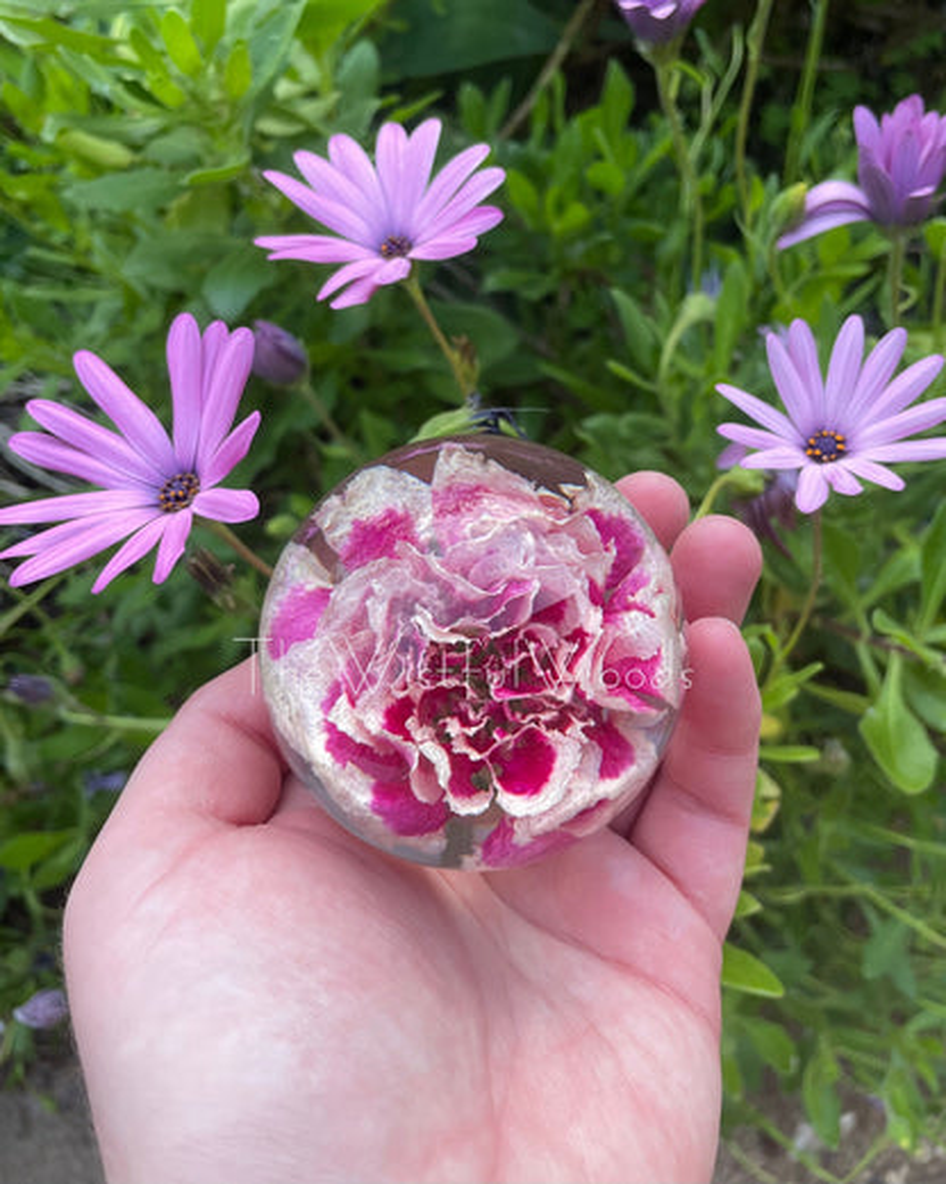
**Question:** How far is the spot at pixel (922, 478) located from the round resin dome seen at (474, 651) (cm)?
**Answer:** About 17.5 cm, straight-line.

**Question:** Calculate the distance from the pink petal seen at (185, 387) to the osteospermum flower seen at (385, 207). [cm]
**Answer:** The distance is about 6.6 cm.

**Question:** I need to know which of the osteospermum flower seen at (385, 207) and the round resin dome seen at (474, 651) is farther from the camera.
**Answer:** The osteospermum flower is more distant.

